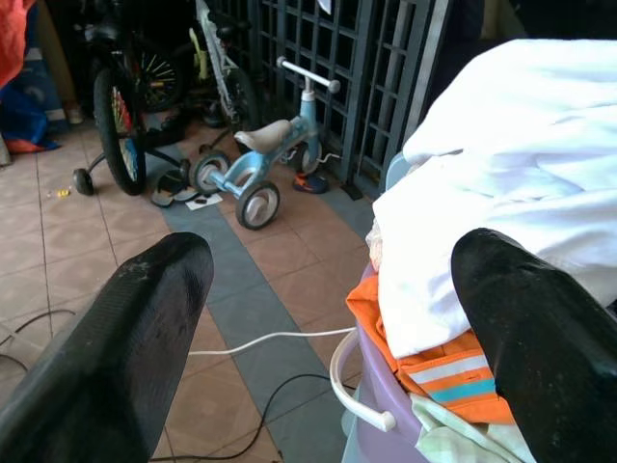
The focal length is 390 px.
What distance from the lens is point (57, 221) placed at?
51.03 inches

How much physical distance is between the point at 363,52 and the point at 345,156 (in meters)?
0.363

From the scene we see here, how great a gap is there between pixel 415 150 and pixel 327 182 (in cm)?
108.7

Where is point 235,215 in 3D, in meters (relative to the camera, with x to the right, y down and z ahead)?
(-0.272, -0.060, 1.359)

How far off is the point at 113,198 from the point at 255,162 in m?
0.544

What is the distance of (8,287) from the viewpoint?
109.1cm

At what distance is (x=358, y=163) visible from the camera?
146.3cm

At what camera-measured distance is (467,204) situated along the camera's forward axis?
0.941 feet

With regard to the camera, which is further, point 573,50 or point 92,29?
point 92,29

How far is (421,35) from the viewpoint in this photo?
1.127m

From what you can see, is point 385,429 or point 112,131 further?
point 112,131

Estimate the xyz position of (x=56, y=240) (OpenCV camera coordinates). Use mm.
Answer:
(-821, 24, 1232)

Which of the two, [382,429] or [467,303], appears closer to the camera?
[467,303]

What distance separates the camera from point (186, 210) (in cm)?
136.5

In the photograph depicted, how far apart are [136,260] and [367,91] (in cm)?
136.8

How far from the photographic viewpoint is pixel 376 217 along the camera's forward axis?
372 millimetres

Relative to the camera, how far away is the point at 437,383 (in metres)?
0.286
